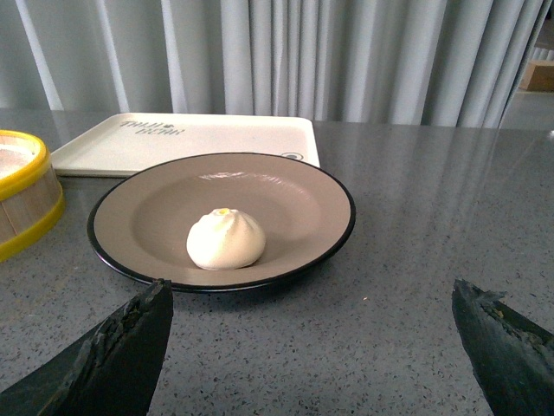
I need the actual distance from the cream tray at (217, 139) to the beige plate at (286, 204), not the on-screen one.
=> about 29.6 centimetres
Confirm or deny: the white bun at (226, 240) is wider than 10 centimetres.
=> no
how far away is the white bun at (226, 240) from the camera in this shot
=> about 23.7 centimetres
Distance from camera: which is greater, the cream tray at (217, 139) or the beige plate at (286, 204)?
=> the cream tray
